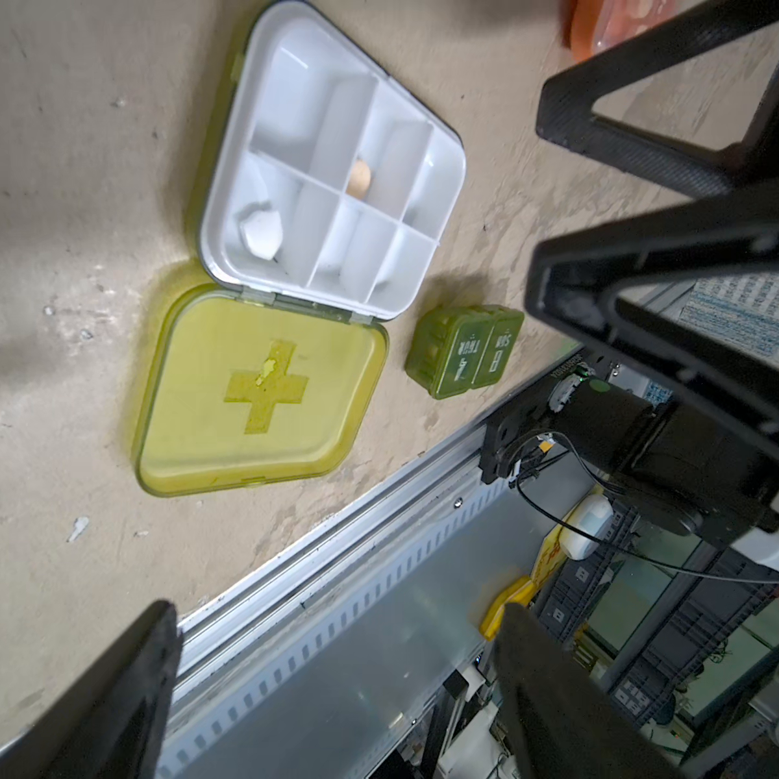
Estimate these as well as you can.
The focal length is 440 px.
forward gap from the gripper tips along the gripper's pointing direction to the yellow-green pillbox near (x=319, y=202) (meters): 0.077
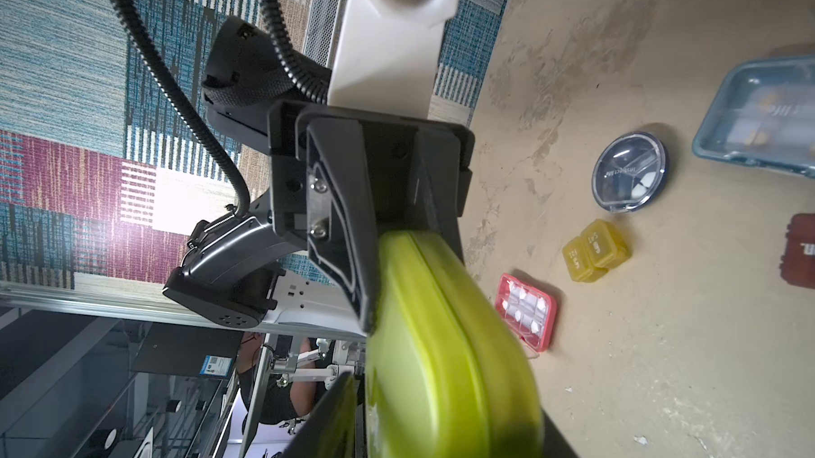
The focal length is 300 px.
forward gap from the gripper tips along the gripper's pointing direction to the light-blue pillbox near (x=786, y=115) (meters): 0.144
